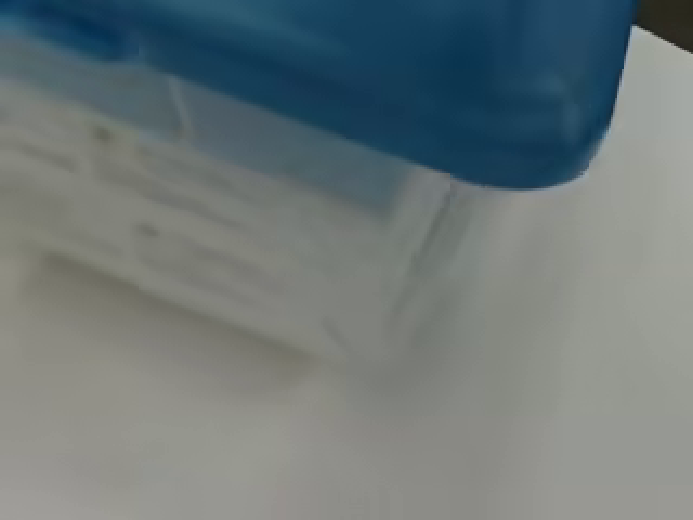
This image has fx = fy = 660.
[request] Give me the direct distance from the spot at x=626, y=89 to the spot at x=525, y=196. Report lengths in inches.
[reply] 5.9 in
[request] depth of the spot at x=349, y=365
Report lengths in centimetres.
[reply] 40.4 cm
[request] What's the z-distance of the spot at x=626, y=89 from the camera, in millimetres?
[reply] 558 mm
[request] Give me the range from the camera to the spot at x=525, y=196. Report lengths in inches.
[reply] 19.6 in
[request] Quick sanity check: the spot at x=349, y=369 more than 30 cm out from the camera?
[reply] Yep
